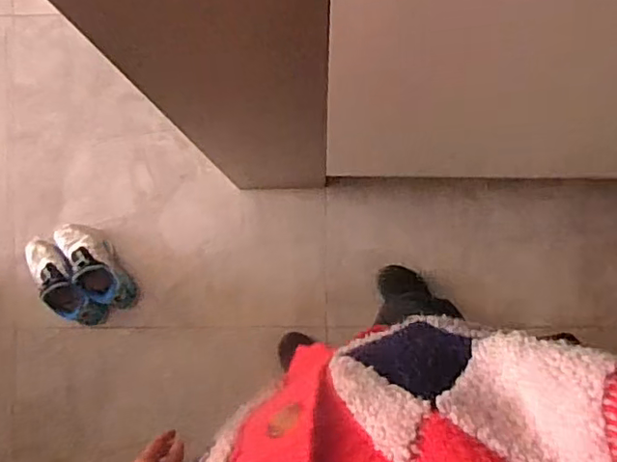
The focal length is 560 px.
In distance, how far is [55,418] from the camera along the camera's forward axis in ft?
4.788

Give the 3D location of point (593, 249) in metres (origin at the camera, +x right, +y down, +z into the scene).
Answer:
(0.717, 0.050, 1.425)

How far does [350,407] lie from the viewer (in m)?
0.288

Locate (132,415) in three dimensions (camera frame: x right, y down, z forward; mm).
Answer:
(-470, 495, 1469)

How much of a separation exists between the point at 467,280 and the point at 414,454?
123.2 centimetres

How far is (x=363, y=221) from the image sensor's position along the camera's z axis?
1.417 m

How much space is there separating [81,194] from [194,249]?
329mm

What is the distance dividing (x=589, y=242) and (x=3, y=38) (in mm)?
1618

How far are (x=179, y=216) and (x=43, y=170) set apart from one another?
38.3cm

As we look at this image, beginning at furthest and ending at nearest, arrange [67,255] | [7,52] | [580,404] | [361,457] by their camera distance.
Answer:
[7,52]
[67,255]
[361,457]
[580,404]

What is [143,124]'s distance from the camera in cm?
148.4

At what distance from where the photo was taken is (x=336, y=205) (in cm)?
140.4

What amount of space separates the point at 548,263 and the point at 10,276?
139.0cm

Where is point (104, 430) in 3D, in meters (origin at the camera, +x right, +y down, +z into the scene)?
(-0.544, 0.535, 1.464)

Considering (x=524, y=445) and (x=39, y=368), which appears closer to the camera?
(x=524, y=445)

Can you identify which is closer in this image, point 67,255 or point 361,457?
point 361,457

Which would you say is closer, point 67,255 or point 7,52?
point 67,255

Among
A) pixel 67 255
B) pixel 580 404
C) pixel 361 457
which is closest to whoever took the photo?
pixel 580 404

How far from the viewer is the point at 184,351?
57.71 inches

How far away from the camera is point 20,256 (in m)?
1.425

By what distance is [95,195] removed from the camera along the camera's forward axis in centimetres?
146.3

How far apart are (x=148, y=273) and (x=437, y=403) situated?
1.263 metres

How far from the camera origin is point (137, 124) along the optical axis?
1490mm
